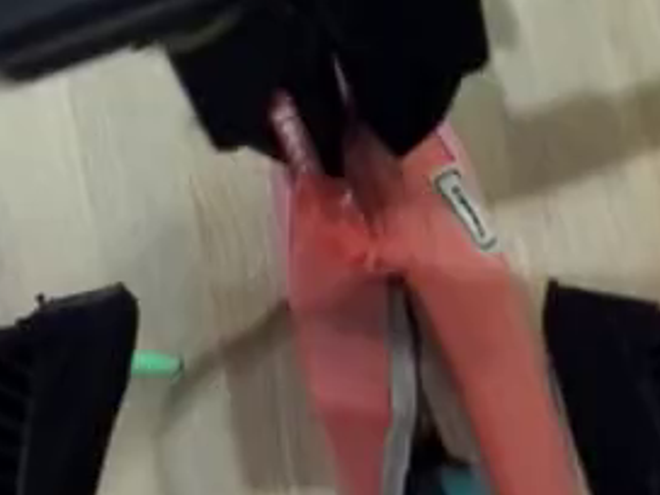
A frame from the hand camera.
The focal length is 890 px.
Which is closer to where the photo was taken from, the surface at column 602, row 408 or the surface at column 115, row 183?
the surface at column 602, row 408

How far away from the viewer does the surface at column 64, row 454 sit?
0.140m

the surface at column 178, row 326 further than 0.59m from cam
Reply YES or NO.
NO

What's the as-the-crow-flies distance from the surface at column 544, row 217 to the surface at column 178, row 326?
0.165m

Now find how far the surface at column 590, row 243 is from the surface at column 602, row 408.
0.228m

Can you tell how far the surface at column 590, row 57 is from the camera?
0.367m

